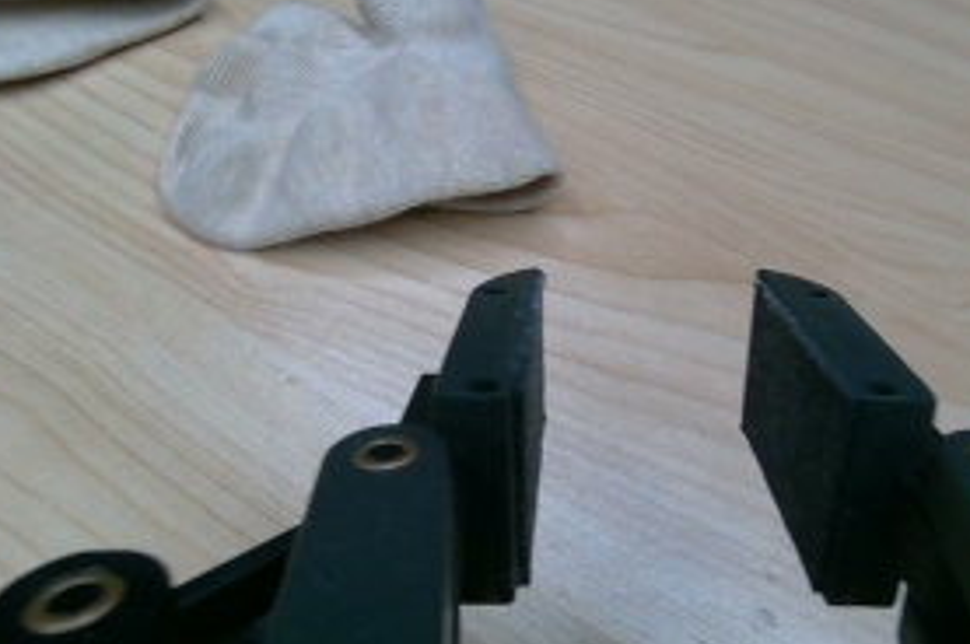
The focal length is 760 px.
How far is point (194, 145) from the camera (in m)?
0.20
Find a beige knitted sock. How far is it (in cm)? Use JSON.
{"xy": [351, 124], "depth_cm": 19.2}
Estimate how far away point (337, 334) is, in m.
0.17
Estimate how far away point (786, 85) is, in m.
0.25
